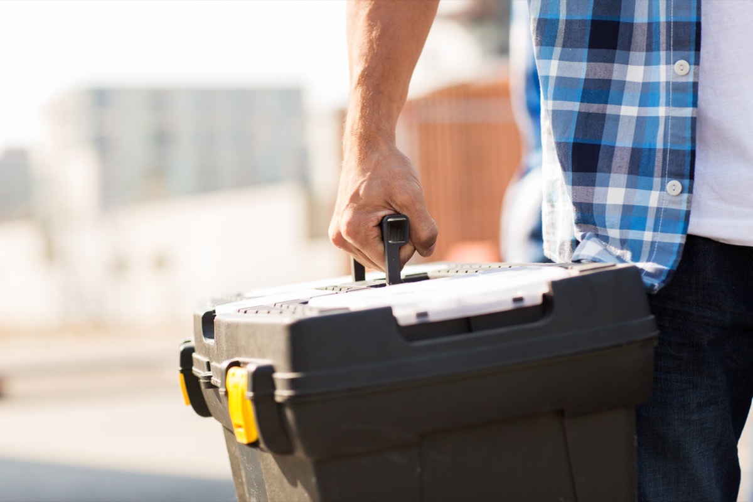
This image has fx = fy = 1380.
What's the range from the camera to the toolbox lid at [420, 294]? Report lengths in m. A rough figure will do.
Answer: 1.04 m.
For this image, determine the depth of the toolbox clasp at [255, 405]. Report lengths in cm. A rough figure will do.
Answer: 100 cm.
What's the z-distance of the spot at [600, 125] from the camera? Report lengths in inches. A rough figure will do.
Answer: 46 in.
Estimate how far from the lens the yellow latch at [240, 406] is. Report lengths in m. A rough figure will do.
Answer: 1.02 m.
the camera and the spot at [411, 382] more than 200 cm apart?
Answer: No.
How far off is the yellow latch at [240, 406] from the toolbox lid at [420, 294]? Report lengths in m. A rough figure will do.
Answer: 0.16 m.
